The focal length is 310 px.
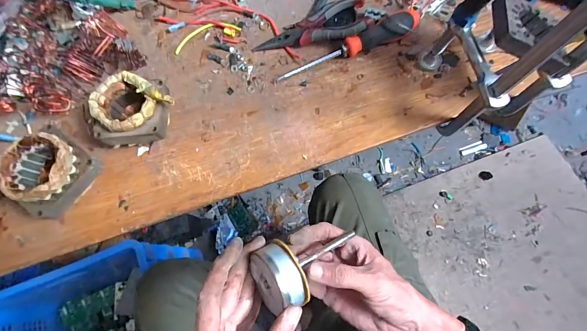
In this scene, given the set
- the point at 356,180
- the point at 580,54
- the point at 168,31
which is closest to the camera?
the point at 580,54

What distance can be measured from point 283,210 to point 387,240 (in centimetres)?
61.8

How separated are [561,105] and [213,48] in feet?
4.582

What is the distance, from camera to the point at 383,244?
0.480 meters

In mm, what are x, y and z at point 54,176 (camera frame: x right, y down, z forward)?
(-241, 11, 318)

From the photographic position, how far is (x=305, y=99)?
39.1 cm

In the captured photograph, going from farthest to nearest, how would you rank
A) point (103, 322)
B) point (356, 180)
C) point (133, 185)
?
point (103, 322) → point (356, 180) → point (133, 185)

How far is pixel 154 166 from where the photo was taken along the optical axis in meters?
0.380

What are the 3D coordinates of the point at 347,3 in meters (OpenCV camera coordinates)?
(0.072, -0.212, 0.396)

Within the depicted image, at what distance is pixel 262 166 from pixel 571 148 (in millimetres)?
1295

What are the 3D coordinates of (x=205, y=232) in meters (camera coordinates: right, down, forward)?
(-0.301, 0.228, 1.065)

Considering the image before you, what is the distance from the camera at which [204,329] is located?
22.9cm

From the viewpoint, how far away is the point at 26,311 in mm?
808

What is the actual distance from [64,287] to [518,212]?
1.434 meters

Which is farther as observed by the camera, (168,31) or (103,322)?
(103,322)

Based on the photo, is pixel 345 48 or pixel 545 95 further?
pixel 545 95

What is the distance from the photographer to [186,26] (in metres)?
0.432

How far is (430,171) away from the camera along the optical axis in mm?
1097

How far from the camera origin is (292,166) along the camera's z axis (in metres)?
0.369

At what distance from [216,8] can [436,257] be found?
941mm

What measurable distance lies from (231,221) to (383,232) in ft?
2.156

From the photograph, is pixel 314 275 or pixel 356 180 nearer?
pixel 314 275

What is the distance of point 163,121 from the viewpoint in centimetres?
35.9
